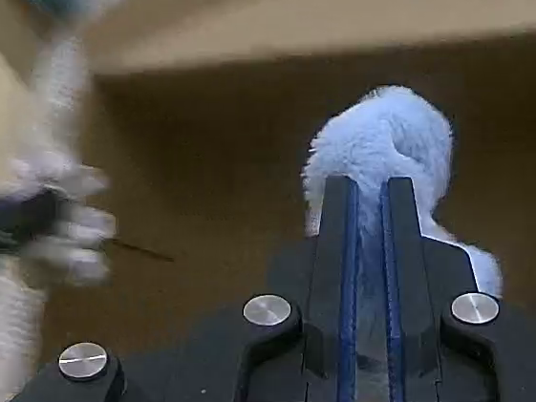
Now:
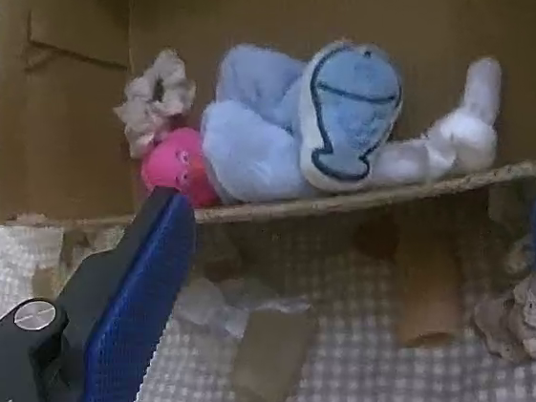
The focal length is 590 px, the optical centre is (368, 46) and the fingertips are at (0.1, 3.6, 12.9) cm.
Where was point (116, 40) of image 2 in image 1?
[173, 228]
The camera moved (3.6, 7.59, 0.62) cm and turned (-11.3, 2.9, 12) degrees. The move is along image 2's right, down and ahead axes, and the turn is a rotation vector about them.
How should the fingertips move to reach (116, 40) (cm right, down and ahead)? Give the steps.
Match in image 1: (173, 228)
Lens distortion: too large to triangulate
Depth by eye ≈ 34.3 cm
Right of the camera ≈ -15.7 cm
Down from the camera ≈ -0.4 cm
From the fingertips = (right, down, depth) - fingertips = (-15.7, -0.4, 34.3) - (0.1, 3.6, 12.9) = (-15.8, -4.0, 21.4) cm
Between the fingers? no
